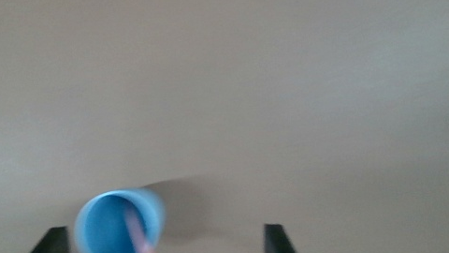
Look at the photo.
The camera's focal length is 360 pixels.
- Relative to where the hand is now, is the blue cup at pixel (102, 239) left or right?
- Left.
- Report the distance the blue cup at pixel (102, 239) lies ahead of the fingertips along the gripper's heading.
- Approx. 0.208 m.
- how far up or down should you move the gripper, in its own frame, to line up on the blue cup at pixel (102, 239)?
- 0.109 m down.
